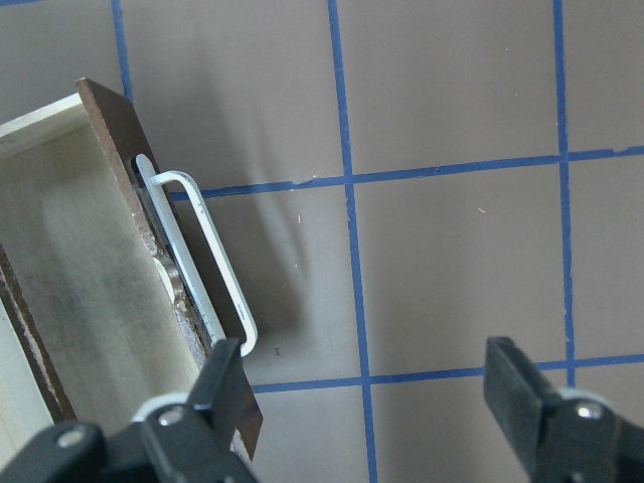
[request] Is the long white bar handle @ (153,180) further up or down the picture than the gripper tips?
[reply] up
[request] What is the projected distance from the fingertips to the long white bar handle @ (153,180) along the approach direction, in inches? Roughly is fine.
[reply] 9 in
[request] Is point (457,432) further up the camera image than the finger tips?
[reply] no
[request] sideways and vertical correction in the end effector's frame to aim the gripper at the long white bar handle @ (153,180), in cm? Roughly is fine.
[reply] 16 cm to the left, 4 cm up
